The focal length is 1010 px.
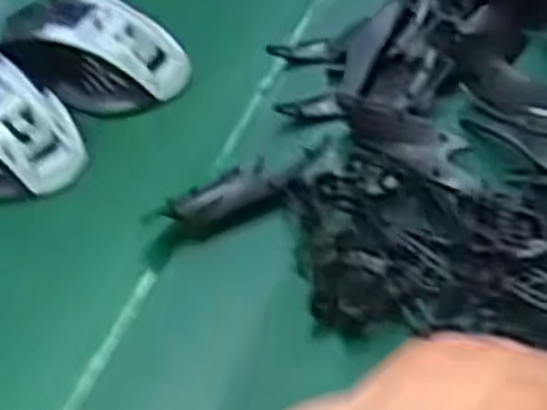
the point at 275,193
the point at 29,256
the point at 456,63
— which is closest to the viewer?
the point at 275,193

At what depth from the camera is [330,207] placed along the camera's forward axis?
499mm

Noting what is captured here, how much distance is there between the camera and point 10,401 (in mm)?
780

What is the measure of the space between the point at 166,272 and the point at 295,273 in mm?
63

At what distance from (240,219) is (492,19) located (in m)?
0.203

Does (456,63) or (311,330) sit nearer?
(311,330)

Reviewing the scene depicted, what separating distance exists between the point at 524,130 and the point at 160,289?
219mm

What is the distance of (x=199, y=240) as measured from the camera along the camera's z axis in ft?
1.622

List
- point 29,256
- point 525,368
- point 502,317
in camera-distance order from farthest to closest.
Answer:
point 29,256 → point 502,317 → point 525,368

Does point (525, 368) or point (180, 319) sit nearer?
point (525, 368)

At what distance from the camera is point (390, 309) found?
46.7cm

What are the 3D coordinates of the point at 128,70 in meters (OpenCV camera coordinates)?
(-0.080, -0.075, 0.562)

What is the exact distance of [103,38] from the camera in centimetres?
56.1

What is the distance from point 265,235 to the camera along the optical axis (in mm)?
499

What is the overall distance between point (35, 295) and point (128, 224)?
0.325 feet

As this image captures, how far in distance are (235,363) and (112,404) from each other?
0.058 metres

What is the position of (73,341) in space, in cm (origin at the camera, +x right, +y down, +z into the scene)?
(-15.2, 10.4, 76.6)

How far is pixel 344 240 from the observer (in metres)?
0.478

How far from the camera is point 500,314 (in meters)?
0.460

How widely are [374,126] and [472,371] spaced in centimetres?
34.4

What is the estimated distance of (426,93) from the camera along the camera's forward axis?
56.3cm

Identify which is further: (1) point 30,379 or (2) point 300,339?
(1) point 30,379

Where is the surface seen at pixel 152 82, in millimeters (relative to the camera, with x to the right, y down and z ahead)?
(-68, -68, 566)
